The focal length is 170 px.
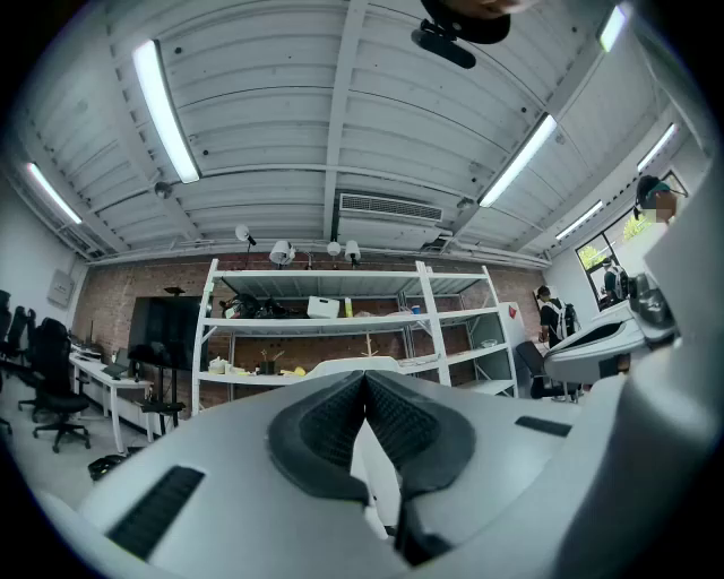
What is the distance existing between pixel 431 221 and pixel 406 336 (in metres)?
1.450

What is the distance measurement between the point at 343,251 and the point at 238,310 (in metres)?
1.410

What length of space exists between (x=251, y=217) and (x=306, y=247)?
835 mm

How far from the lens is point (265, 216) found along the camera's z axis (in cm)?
192.1

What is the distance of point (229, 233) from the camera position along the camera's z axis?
6.692ft

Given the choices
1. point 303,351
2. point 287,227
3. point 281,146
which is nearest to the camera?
point 281,146

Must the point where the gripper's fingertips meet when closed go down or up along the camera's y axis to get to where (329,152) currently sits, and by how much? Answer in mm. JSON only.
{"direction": "up", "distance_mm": 1198}

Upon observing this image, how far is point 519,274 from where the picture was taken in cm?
312.9

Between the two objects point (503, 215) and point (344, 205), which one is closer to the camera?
point (344, 205)

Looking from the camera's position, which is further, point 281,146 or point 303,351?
point 303,351

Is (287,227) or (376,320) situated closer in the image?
(376,320)

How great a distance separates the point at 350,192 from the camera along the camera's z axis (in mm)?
1793

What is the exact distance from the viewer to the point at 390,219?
192.8cm

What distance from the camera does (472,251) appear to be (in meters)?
2.466

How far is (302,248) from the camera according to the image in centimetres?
209.9

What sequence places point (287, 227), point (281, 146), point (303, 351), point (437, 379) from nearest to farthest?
1. point (281, 146)
2. point (303, 351)
3. point (437, 379)
4. point (287, 227)

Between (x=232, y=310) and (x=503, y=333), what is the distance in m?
2.690

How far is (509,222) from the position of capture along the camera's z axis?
2.324 meters

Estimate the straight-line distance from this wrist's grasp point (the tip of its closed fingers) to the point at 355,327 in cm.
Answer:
140.2

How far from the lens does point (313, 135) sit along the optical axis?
1.151 m

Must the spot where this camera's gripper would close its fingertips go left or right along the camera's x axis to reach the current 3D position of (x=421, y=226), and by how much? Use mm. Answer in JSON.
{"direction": "right", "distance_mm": 720}

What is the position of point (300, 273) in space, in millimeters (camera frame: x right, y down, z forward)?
(-512, -131, 1348)

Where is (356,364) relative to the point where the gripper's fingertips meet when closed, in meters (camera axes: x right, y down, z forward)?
(-0.028, 0.200, 0.433)

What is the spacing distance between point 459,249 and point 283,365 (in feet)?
9.326

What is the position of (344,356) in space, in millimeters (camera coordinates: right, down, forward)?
(-198, 731, 1759)

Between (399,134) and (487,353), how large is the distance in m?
2.209

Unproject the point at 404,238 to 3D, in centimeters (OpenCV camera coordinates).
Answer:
(54.1, -66.8, 214.3)
